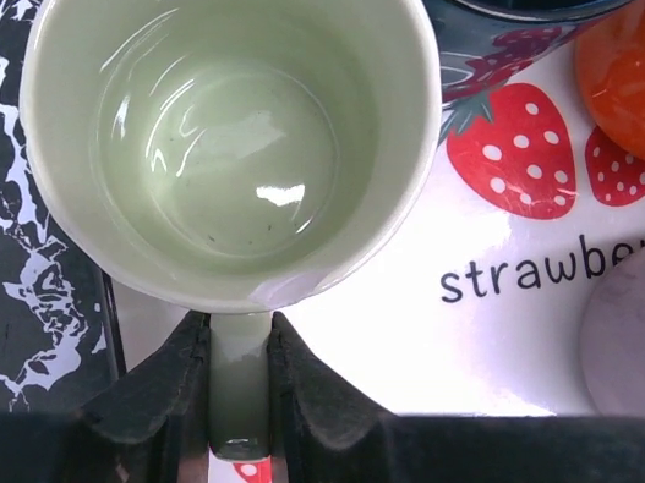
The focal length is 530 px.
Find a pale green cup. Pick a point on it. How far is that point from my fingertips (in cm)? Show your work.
Where the fingertips would meet: pixel (239, 321), depth ≈ 14.9 cm
Pale green cup: pixel (229, 93), depth ≈ 15.2 cm
Forward = object depth − fingertip depth = 15.2 − 14.9 = 0.3 cm
Right of the fingertips ≈ -0.3 cm
Down from the fingertips ≈ -6.5 cm
Straight-line distance = √(forward² + right² + down²) = √(0.3² + (-0.3)² + (-6.5)²) = 6.5 cm
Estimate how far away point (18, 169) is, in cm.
19.9
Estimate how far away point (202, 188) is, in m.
0.154
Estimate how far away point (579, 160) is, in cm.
19.9
